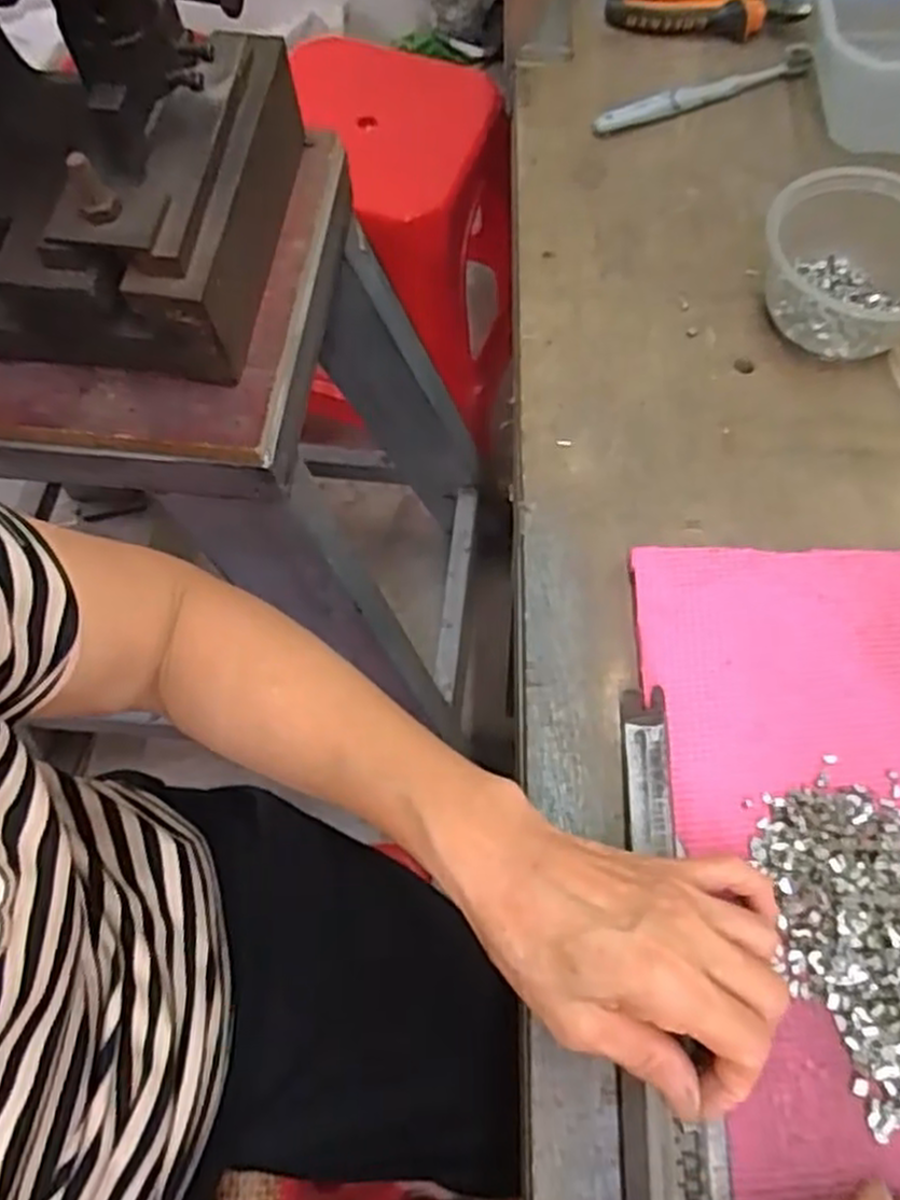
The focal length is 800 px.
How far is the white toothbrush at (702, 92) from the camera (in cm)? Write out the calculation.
Edge pixels: (592, 129), (813, 55)
True size across the line of sight ≈ 16.9 cm
Size in the image = √((813 − 592)² + (129 − 55)²) = 233 px
Depth = focal length × true size / size in the image = 800 × 16.9 / 233 = 58.0 cm
